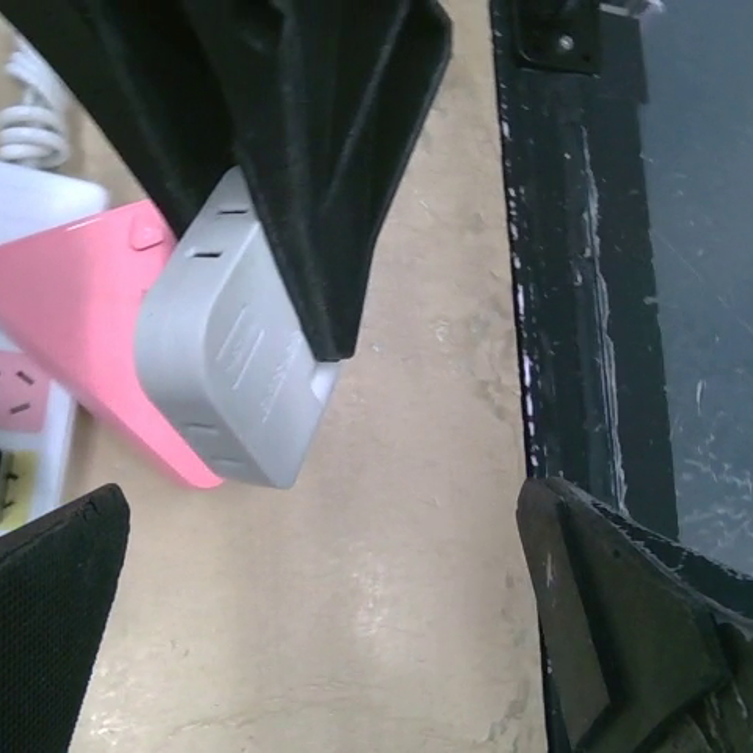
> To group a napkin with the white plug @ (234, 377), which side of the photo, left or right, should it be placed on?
Left.
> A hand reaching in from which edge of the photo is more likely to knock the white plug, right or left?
Left.
